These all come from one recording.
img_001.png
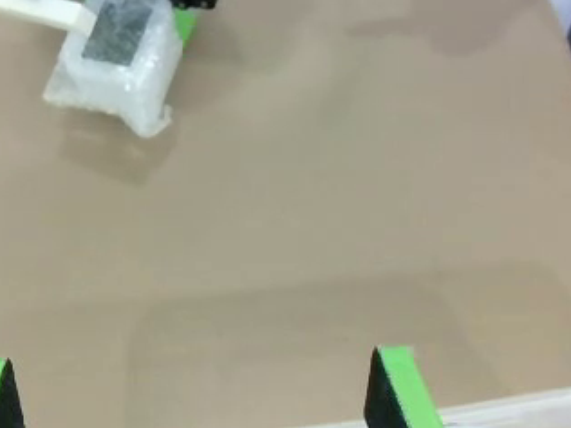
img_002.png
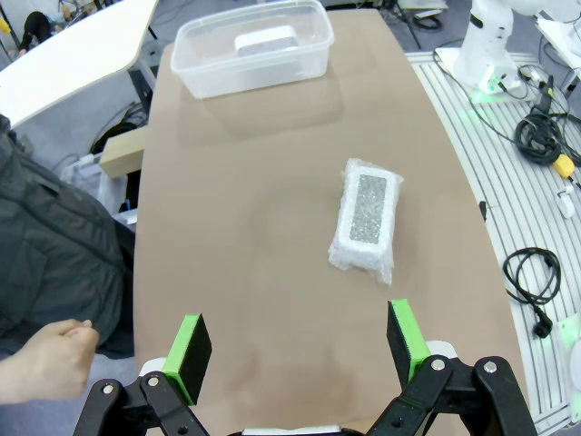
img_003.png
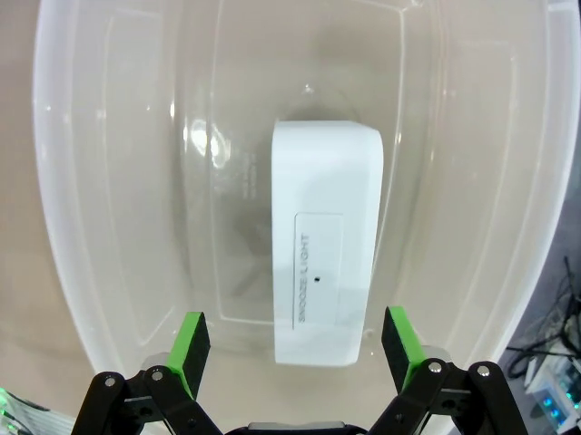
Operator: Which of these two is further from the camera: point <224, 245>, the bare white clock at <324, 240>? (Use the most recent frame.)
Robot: Point <224, 245> is more distant.
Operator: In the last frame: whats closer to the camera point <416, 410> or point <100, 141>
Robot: Point <416, 410> is closer to the camera.
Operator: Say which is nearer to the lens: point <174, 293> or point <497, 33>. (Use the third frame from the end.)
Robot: Looks like point <174, 293>.
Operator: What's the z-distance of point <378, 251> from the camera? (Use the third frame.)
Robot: 23 centimeters, roughly.
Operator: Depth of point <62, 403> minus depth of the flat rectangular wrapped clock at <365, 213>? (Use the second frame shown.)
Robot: That's about 78 centimeters.
